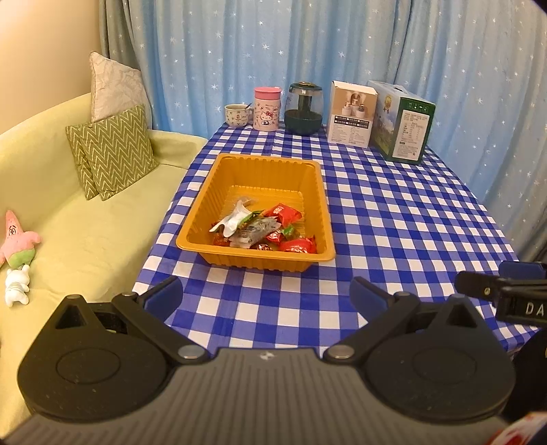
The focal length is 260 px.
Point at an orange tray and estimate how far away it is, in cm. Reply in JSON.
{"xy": [210, 209], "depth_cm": 43.3}
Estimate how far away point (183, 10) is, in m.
0.894
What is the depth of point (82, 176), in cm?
98.9
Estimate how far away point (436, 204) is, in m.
0.533
